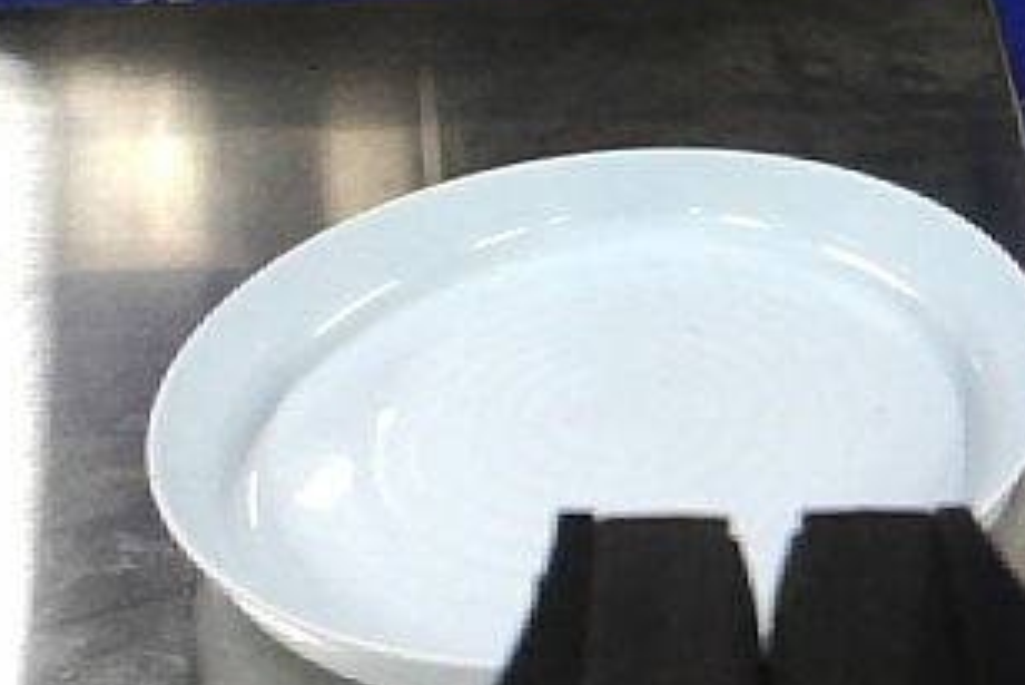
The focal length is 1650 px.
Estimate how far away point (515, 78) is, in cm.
53.2
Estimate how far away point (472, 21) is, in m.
0.58
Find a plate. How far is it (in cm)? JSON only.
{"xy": [762, 339], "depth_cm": 38.7}
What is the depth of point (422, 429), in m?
0.36
